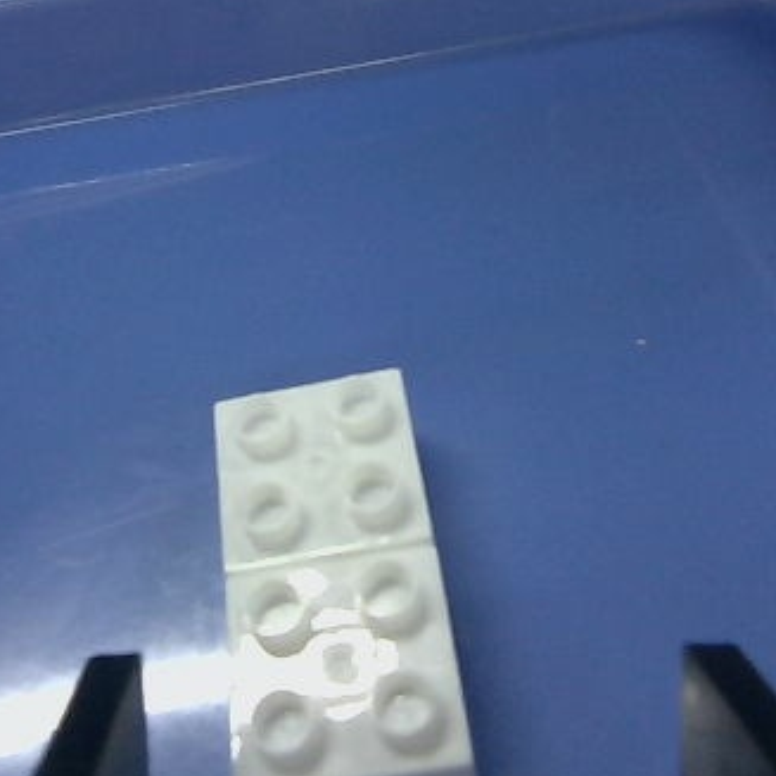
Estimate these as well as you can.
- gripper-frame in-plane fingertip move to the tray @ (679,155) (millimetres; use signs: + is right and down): [+63, -79]
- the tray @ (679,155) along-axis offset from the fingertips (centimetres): 8.3
